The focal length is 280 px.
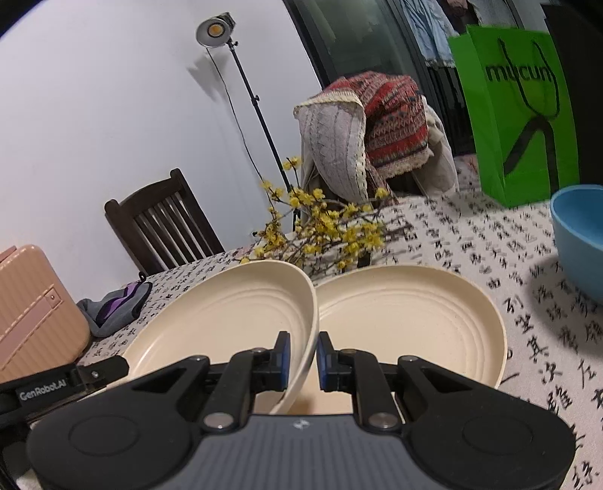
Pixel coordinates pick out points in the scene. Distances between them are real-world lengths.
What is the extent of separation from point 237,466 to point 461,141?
9.820 feet

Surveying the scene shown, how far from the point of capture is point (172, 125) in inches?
41.96

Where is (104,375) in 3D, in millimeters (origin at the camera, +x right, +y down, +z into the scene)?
(-143, 75, 156)

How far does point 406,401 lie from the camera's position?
77 mm

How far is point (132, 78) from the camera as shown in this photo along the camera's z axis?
0.813 meters

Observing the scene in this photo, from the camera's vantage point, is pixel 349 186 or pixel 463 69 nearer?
pixel 463 69

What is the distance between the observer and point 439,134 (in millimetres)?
827

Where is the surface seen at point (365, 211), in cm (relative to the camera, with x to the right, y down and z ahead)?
(8.5, -8.4, 37.1)

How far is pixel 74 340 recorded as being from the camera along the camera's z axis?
394 millimetres

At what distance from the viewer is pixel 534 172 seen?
0.979 feet

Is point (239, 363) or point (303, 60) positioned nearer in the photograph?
point (239, 363)

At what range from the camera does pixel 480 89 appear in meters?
0.277

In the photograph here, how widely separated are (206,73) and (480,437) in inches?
77.43

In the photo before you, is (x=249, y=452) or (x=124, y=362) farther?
(x=124, y=362)

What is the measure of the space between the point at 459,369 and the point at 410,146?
2.734 ft

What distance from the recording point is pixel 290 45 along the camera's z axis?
1.330m

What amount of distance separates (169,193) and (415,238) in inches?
36.77

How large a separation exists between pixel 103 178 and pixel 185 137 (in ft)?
1.920

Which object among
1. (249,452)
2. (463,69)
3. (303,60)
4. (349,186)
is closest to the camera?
(249,452)

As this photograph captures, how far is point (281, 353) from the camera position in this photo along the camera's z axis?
110mm

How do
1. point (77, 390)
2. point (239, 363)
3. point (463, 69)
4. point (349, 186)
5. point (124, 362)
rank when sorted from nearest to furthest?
point (239, 363)
point (77, 390)
point (124, 362)
point (463, 69)
point (349, 186)

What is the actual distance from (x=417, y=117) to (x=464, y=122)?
199.9cm

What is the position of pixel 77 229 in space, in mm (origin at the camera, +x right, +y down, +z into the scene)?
(-633, -121, 596)
